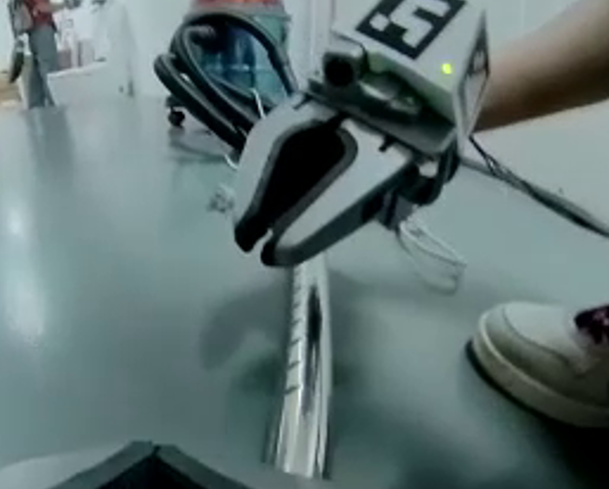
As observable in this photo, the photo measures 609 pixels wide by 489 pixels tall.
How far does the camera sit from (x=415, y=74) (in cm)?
19.8

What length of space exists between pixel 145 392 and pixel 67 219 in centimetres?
33.1

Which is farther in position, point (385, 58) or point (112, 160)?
point (112, 160)

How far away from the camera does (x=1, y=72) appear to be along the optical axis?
3814mm

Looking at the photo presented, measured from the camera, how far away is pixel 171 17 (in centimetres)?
192.3

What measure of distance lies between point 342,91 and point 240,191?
90 millimetres

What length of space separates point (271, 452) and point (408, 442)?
9.7cm

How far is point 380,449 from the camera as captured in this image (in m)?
0.227

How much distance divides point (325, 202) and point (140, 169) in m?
0.568

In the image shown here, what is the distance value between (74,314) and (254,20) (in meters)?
0.904

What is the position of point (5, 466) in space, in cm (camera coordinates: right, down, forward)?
(-16.1, 13.4, 13.4)

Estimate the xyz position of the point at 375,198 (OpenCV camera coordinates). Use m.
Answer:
(0.039, -0.025, 0.206)

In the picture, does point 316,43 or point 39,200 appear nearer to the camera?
point 39,200

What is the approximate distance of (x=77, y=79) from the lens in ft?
7.433

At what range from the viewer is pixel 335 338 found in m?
0.320

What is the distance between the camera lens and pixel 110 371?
22.3 cm

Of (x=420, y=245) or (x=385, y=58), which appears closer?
(x=385, y=58)

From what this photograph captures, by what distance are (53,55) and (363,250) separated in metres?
3.547

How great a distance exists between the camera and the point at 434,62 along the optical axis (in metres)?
0.191

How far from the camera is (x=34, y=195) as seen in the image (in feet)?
1.566

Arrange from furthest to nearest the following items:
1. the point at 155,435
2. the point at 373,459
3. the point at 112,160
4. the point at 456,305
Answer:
the point at 112,160
the point at 456,305
the point at 373,459
the point at 155,435

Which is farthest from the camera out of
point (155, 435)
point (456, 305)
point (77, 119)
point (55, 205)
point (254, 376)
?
point (77, 119)

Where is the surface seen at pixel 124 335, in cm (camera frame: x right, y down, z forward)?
(-14.2, 7.5, 25.8)
